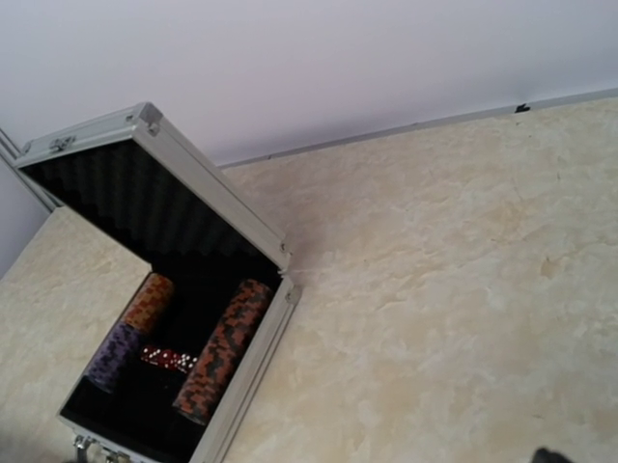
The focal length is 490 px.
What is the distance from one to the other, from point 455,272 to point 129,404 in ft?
1.116

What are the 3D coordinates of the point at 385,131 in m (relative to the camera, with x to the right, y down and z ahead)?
(0.110, -0.135, 0.652)

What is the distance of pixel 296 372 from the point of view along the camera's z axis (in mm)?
420

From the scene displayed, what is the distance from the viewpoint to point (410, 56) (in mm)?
567

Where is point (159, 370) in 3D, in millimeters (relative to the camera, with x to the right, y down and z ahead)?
(-146, 141, 478)

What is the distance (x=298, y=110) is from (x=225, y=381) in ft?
1.319

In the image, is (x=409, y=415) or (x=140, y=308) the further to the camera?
(x=140, y=308)

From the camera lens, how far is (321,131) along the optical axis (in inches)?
27.21

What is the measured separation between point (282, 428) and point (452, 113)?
437 millimetres

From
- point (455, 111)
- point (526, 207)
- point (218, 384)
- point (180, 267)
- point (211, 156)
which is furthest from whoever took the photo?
point (211, 156)

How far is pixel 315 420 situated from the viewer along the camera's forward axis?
0.379 m

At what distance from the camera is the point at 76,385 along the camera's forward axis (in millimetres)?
482

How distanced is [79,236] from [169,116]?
0.278m

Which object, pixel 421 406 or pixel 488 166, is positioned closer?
pixel 421 406

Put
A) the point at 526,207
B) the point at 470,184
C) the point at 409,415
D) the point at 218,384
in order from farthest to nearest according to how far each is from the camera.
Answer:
the point at 470,184 > the point at 526,207 > the point at 218,384 > the point at 409,415

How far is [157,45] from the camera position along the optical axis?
25.46 inches

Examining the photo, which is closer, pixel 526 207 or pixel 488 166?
pixel 526 207

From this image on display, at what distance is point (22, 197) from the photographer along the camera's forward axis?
38.05 inches

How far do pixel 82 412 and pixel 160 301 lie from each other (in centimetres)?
14.4

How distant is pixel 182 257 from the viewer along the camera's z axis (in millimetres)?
542

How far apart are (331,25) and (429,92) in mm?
147

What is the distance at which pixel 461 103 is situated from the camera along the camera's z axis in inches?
23.48

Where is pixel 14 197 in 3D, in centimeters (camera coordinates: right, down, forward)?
(-61.0, -7.3, 94.9)
